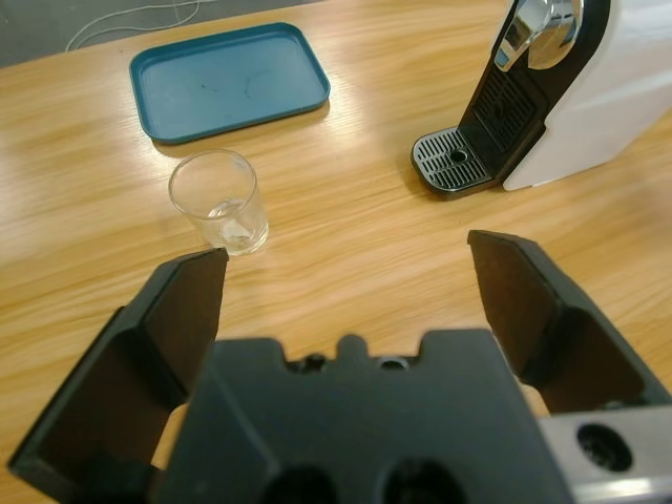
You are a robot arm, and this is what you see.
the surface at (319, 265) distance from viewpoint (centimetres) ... 33
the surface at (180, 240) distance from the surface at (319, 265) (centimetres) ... 15
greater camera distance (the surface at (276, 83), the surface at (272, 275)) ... surface at (276, 83)
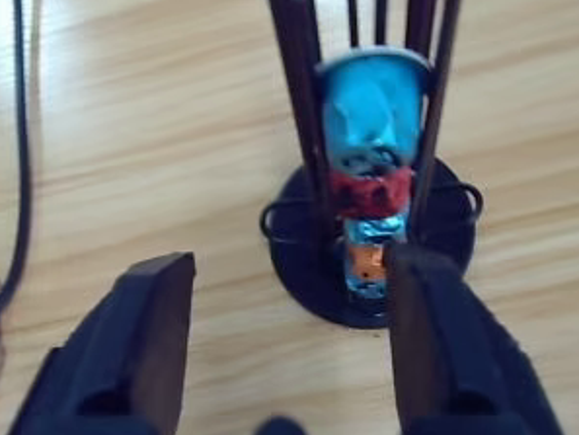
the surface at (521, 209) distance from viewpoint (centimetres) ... 32
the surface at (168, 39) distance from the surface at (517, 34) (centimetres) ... 22
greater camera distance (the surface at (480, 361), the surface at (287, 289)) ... surface at (287, 289)
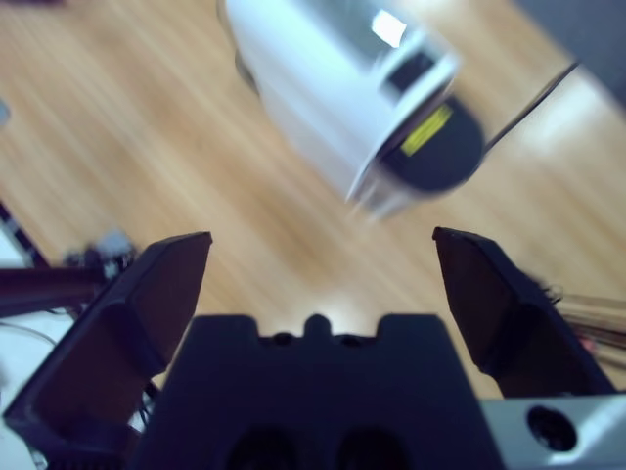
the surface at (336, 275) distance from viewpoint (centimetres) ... 42
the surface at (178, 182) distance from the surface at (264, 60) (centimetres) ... 23
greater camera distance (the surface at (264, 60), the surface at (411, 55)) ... surface at (264, 60)
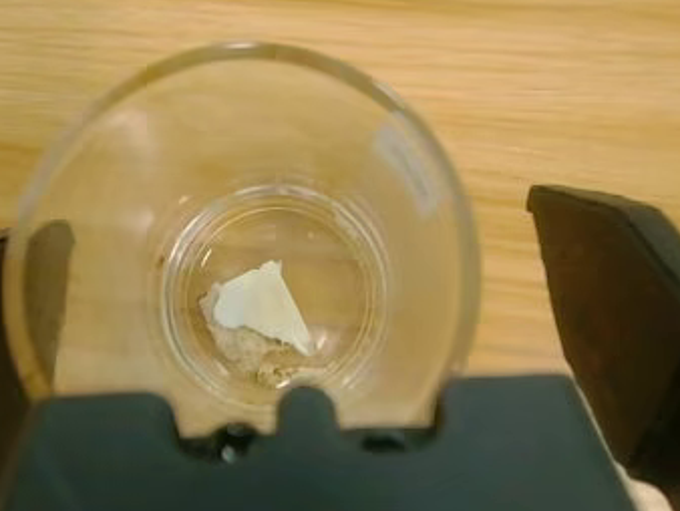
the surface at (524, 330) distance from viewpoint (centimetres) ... 17
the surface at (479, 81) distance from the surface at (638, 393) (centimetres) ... 12
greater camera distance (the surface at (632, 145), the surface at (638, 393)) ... surface at (632, 145)
